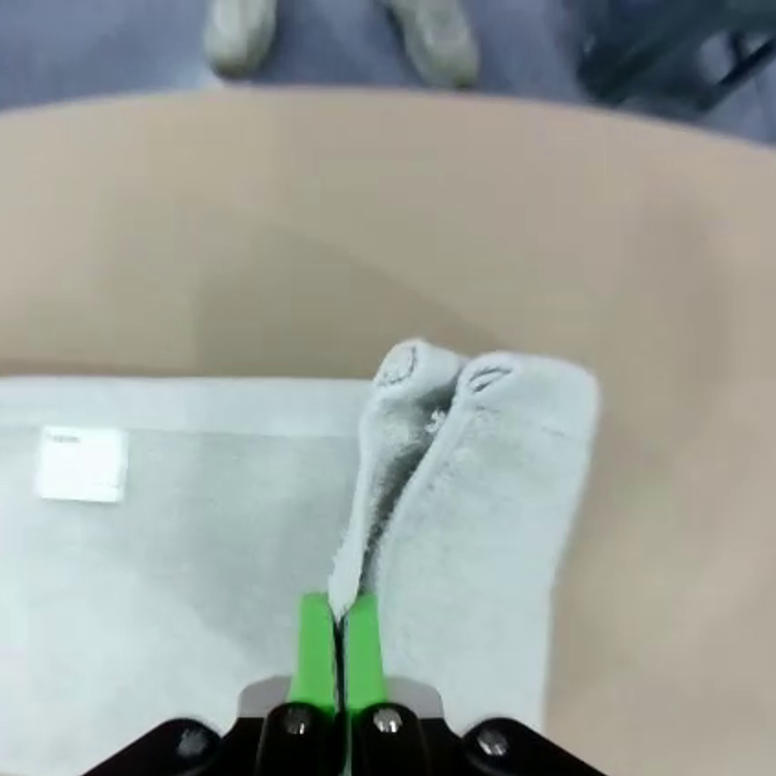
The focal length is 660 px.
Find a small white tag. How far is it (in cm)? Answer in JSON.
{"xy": [81, 463], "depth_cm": 23.7}
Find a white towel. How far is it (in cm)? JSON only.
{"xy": [174, 549], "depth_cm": 24.5}
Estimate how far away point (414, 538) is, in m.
0.167
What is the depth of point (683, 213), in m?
0.229
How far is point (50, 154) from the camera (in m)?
0.216
